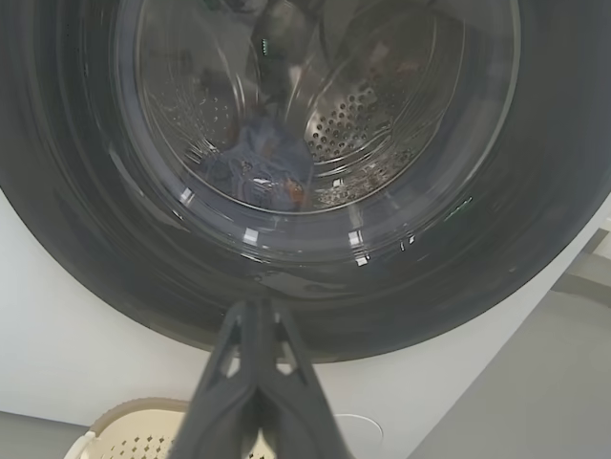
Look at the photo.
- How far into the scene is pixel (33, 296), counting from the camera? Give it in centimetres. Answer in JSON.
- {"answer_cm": 40.0}
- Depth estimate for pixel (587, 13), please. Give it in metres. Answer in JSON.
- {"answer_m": 0.303}
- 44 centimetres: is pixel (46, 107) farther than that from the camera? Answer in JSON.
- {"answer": false}
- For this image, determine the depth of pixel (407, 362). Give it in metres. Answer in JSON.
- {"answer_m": 0.494}
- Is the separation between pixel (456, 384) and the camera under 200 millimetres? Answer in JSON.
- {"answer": false}
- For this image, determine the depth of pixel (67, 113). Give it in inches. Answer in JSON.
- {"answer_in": 12.1}
